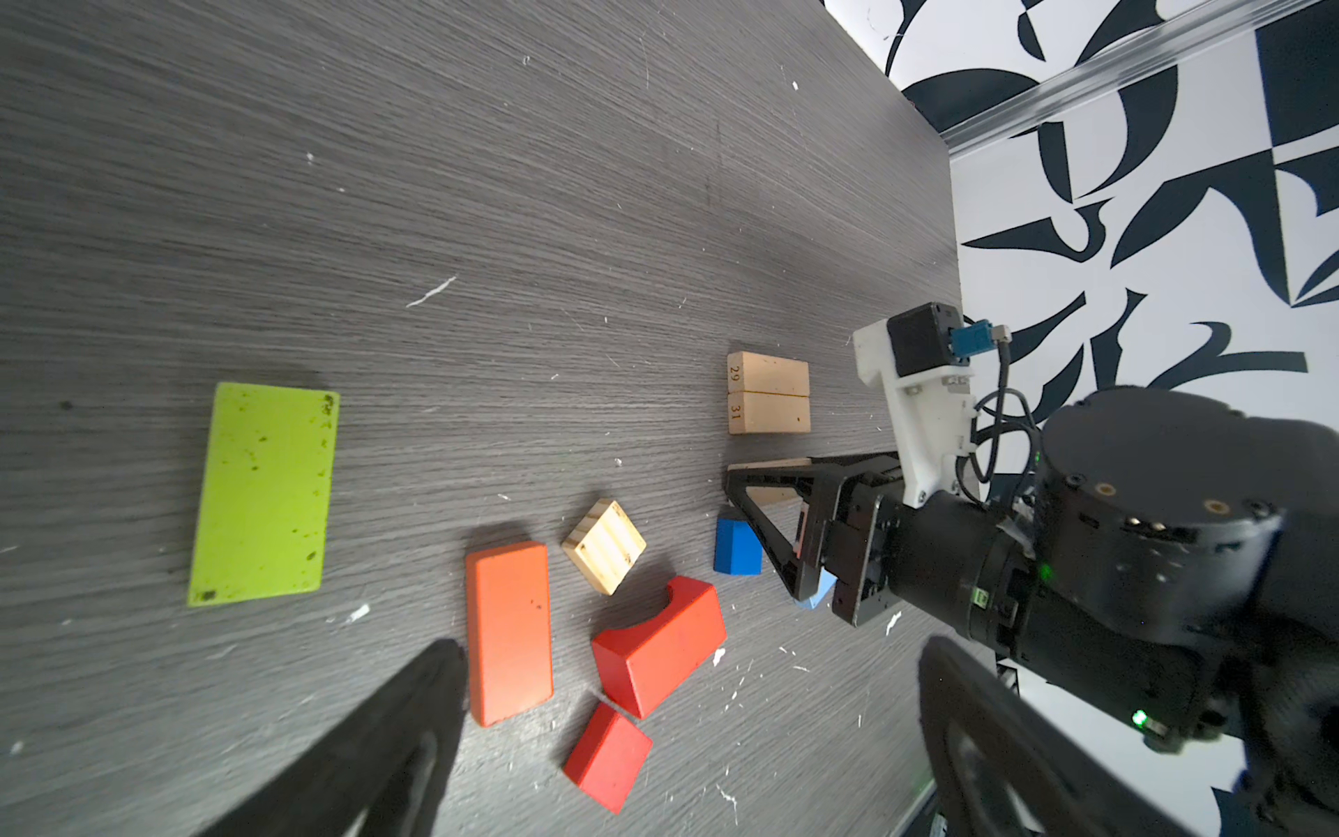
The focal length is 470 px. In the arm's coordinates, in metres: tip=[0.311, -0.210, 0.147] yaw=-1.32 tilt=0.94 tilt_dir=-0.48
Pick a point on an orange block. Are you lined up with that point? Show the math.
Orange block: pixel (509, 570)
Spot straight below the gripper: (471, 585)
Offset right in the picture ≈ 0.013 m
Offset up in the picture ≈ 0.004 m
Picture right, in the arm's axes = (cos(yaw), sin(yaw)) = (cos(-1.32), sin(-1.32)) = (0.248, -0.969)
Picture up, in the arm's axes = (-sin(yaw), cos(yaw)) = (0.969, 0.248)
Move = offset right * picture right + offset up * picture up = 0.013 * (0.248, -0.969) + 0.004 * (0.969, 0.248) = (0.007, -0.012) m
New position = tip + move = (0.311, -0.210) + (0.007, -0.012) = (0.318, -0.222) m
Length of the move = sqrt(0.007^2 + (-0.012)^2) = 0.014 m
Lined up (within 0.02 m)? 0.014 < 0.02, so yes
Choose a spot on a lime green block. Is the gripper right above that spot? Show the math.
Lime green block: pixel (272, 425)
Spot straight below the gripper: (471, 585)
Offset right in the picture ≈ -0.064 m
Offset up in the picture ≈ 0.053 m
Picture right, in the arm's axes = (cos(yaw), sin(yaw)) = (cos(-1.32), sin(-1.32)) = (0.248, -0.969)
Picture up, in the arm's axes = (-sin(yaw), cos(yaw)) = (0.969, 0.248)
Move = offset right * picture right + offset up * picture up = -0.064 * (0.248, -0.969) + 0.053 * (0.969, 0.248) = (0.035, 0.075) m
New position = tip + move = (0.311, -0.210) + (0.035, 0.075) = (0.346, -0.135) m
Length of the move = sqrt(0.035^2 + 0.075^2) = 0.083 m
Lined up (within 0.02 m)? 0.083 >= 0.02, so no
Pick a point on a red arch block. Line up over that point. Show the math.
Red arch block: pixel (648, 655)
Spot straight below the gripper: (471, 585)
Offset right in the picture ≈ 0.075 m
Offset up in the picture ≈ -0.037 m
Picture right, in the arm's axes = (cos(yaw), sin(yaw)) = (cos(-1.32), sin(-1.32)) = (0.248, -0.969)
Picture up, in the arm's axes = (-sin(yaw), cos(yaw)) = (0.969, 0.248)
Move = offset right * picture right + offset up * picture up = 0.075 * (0.248, -0.969) + (-0.037) * (0.969, 0.248) = (-0.017, -0.082) m
New position = tip + move = (0.311, -0.210) + (-0.017, -0.082) = (0.294, -0.292) m
Length of the move = sqrt((-0.017)^2 + (-0.082)^2) = 0.084 m
Lined up already (within 0.02 m)? 0.084 >= 0.02, so no
